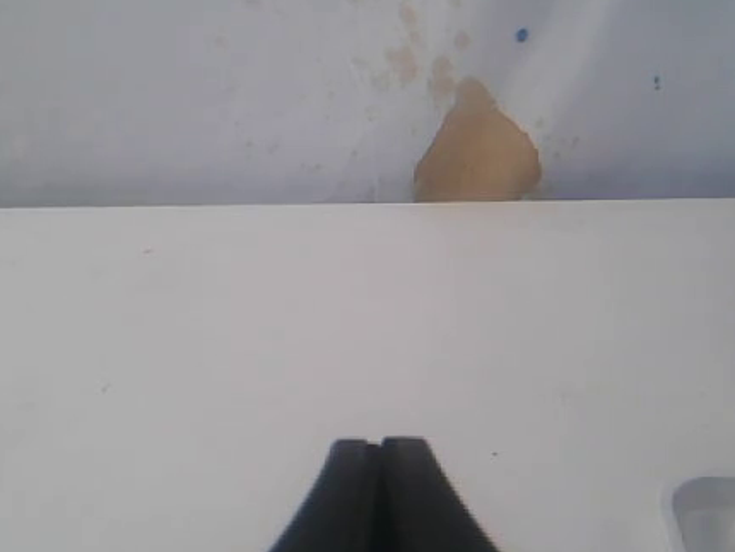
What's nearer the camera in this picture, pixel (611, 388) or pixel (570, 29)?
Pixel (611, 388).
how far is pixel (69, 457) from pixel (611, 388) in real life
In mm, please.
~296mm.
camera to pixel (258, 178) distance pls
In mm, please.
~765mm.
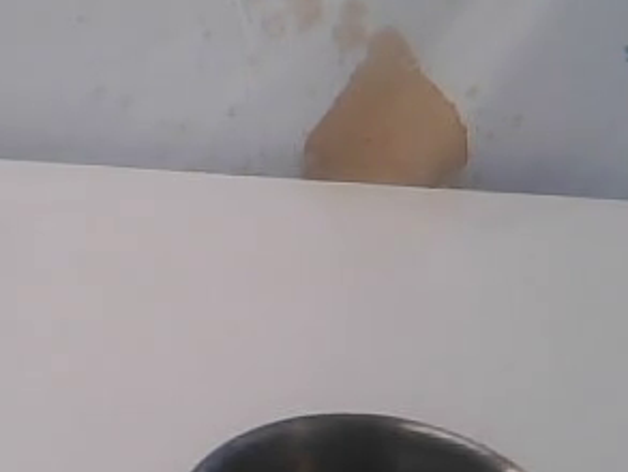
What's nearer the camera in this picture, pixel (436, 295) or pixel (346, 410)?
Pixel (346, 410).
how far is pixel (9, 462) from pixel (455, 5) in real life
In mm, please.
~446mm.
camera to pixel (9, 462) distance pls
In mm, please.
~426mm.
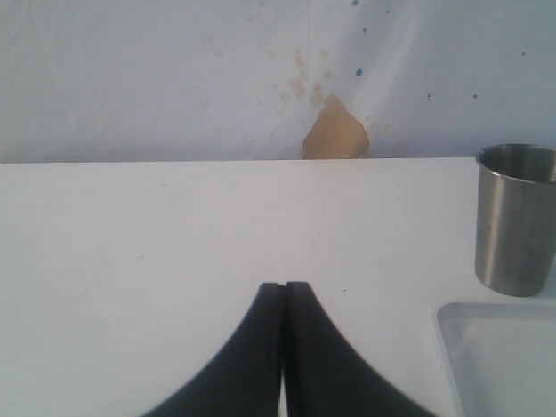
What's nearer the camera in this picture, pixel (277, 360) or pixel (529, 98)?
Pixel (277, 360).
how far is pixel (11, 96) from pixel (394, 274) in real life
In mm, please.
~684mm.
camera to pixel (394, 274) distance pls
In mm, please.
~453mm.
